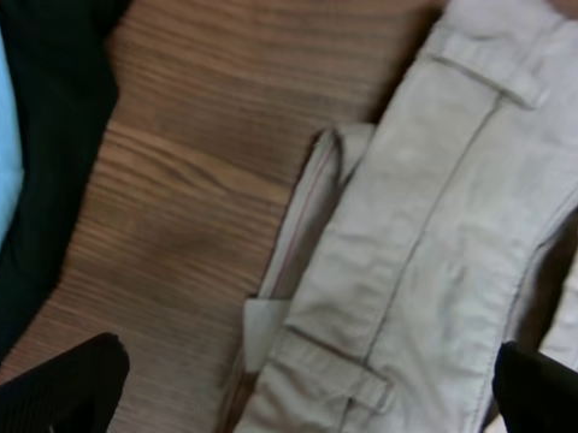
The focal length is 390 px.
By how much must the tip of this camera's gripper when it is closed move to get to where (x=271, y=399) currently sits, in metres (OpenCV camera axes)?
(-0.013, 0.055, 0.093)

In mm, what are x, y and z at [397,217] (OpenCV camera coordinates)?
(53, 0, 187)

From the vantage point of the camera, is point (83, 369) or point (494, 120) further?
point (494, 120)

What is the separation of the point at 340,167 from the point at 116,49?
126mm

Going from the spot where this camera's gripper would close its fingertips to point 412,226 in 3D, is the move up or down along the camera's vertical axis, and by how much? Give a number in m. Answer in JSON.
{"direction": "up", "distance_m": 0.029}

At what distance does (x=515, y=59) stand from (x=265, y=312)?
177mm

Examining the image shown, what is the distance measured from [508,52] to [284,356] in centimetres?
18.4

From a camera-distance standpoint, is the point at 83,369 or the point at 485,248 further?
the point at 485,248

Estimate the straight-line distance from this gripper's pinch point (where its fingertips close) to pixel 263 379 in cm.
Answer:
10.6

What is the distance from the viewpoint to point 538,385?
75 mm

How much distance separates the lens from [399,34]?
7.66 inches

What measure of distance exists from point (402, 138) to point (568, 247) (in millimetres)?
106

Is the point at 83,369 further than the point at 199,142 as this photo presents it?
No

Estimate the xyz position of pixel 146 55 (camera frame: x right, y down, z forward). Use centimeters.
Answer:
(-7.1, -8.0, 19.8)

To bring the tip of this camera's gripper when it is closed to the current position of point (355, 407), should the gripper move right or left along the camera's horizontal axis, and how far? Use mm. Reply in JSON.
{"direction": "right", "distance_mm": 28}

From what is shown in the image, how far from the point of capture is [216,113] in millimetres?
199

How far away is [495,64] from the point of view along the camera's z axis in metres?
0.183

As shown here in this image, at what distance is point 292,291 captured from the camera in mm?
202

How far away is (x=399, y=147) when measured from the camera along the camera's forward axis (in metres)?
0.188

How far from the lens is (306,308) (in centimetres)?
19.0

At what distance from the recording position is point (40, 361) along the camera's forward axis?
0.678ft

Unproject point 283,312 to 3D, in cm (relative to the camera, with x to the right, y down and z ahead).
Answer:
(-0.3, 4.9, 20.2)

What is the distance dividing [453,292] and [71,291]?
7.57 inches

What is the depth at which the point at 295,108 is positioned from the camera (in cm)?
19.8

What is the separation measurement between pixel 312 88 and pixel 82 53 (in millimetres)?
109
